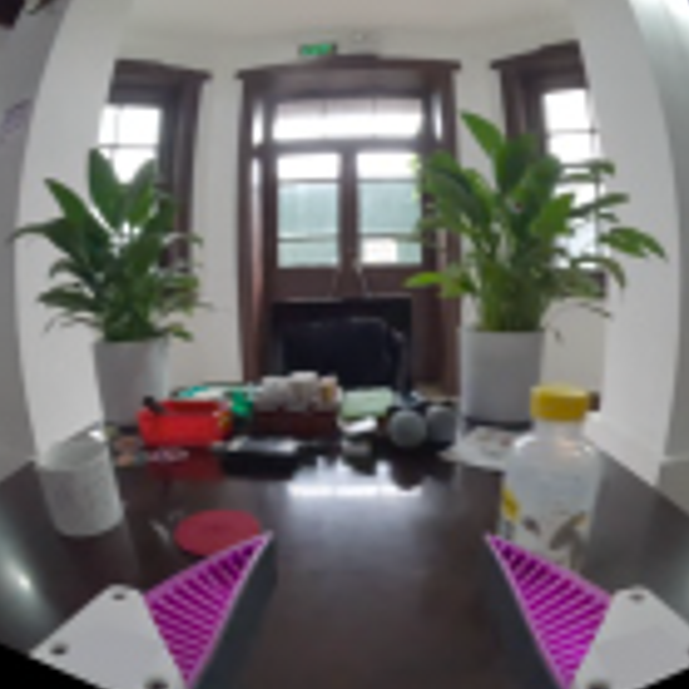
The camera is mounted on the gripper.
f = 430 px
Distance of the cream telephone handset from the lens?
I don't see any cream telephone handset in this image.

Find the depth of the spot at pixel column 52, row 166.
3.8 ft, roughly.

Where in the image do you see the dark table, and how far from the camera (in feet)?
column 364, row 562, 1.1 ft

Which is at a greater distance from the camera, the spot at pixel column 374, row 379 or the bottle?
the spot at pixel column 374, row 379

